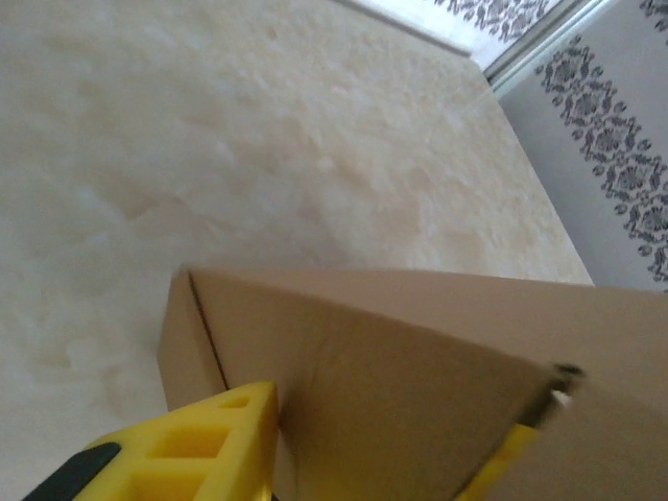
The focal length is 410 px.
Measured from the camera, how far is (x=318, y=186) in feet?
0.959

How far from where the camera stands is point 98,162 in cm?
20.9

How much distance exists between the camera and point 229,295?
0.124 metres

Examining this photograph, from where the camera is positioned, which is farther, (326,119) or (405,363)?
(326,119)

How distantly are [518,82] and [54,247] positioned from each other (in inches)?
26.26

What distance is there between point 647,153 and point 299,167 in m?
0.475

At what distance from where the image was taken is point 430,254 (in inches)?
13.03

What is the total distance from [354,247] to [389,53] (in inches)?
10.78

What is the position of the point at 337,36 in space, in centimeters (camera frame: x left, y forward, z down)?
(-1.0, 40.1, -21.4)

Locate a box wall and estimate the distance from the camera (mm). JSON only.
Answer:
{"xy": [418, 376], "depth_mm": 67}

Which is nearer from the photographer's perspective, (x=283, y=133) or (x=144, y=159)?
(x=144, y=159)

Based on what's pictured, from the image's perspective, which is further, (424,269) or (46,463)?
(424,269)

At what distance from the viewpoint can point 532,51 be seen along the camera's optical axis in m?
0.592

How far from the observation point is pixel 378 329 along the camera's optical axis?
0.074m

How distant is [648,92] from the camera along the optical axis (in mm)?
503

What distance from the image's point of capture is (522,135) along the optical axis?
0.628 m

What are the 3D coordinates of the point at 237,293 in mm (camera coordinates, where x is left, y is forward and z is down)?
(26, 120, 12)

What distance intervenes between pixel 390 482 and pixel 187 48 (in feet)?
0.969
